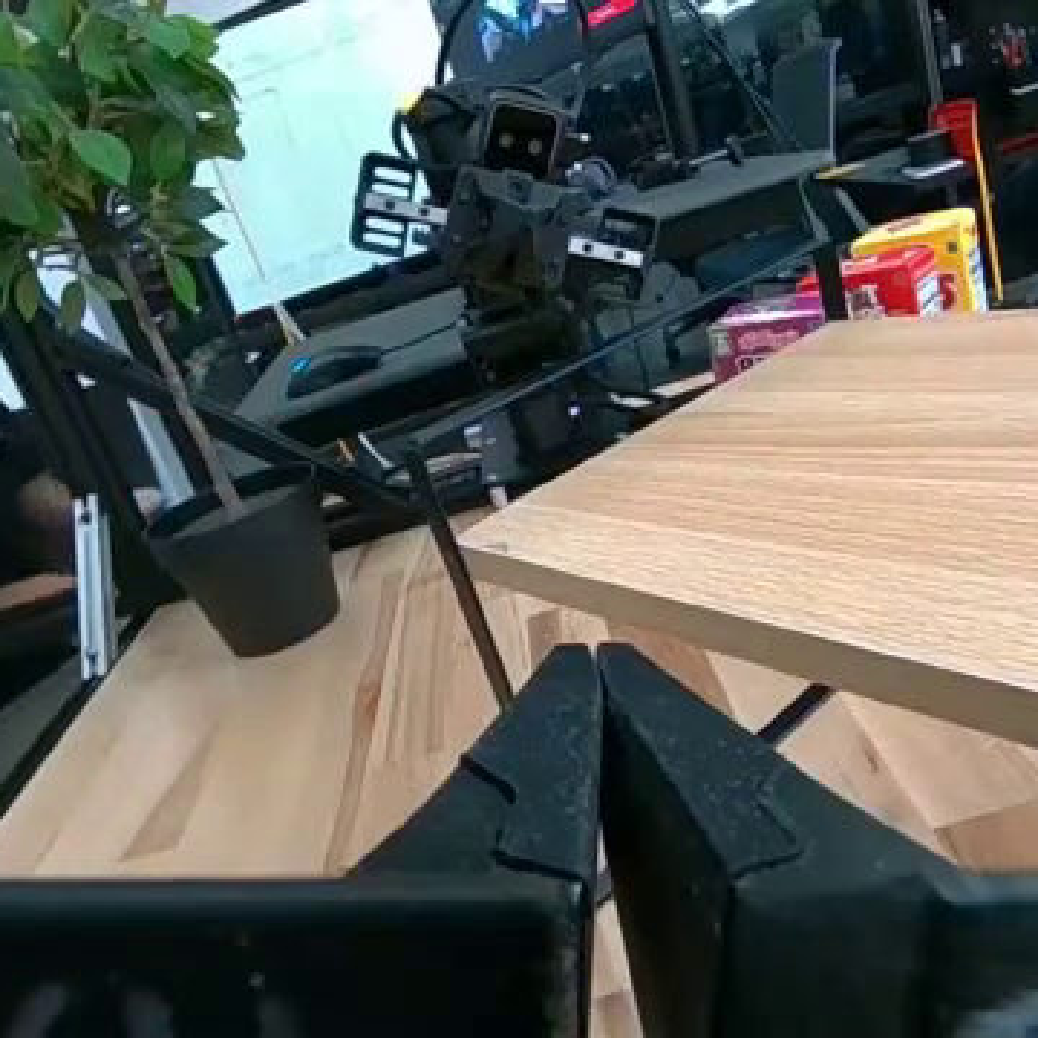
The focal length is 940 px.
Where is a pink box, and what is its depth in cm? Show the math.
Pixel: (736, 333)
Edge pixels: (712, 353), (818, 294)
Span in pixels = sqrt((818 - 712)^2 + (353 - 294)^2) = 121 px
True span ≈ 6.7 cm
Distance = focal length * true span / span in pixels = 940 * 6.7 / 121 = 52.0 cm
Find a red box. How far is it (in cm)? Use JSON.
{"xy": [889, 284], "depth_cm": 57.2}
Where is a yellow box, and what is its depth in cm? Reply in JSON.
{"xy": [941, 232], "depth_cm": 62.5}
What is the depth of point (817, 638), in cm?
17.7
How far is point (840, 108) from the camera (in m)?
3.042
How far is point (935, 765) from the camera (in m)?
0.344
